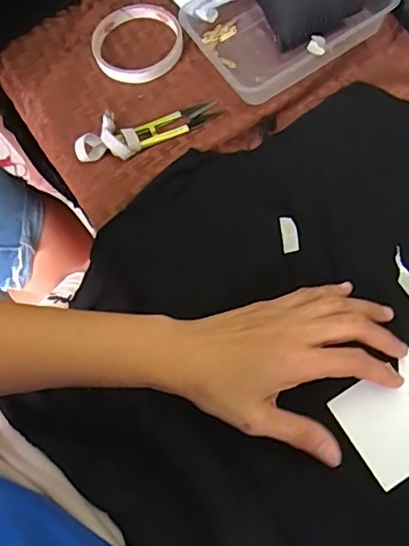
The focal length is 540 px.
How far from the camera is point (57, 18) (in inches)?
21.35

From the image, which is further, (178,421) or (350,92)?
(350,92)

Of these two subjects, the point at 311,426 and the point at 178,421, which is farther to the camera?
the point at 178,421

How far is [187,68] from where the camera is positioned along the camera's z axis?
503 millimetres

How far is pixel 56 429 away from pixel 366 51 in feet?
1.443

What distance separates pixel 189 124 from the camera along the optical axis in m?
0.480

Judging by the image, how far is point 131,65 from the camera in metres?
0.507

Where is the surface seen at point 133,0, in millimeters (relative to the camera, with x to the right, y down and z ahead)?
(-71, -274, 545)

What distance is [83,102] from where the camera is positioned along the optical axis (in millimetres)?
502

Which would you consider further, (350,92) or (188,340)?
(350,92)

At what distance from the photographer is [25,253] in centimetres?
69.7

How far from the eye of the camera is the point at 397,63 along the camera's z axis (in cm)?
49.7

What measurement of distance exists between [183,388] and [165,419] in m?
0.079

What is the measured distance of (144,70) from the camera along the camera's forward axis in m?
0.497

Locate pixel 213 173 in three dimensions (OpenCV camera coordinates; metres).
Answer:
(0.008, -0.084, 0.461)

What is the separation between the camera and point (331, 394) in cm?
39.9

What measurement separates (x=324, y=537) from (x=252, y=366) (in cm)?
14.9

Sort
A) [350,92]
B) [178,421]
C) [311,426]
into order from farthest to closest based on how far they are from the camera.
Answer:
[350,92]
[178,421]
[311,426]

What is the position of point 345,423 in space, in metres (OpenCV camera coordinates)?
(0.103, 0.110, 0.393)

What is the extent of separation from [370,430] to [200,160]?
0.846 ft

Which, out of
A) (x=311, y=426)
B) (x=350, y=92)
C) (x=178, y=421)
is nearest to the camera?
(x=311, y=426)

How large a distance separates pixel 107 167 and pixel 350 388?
0.272m
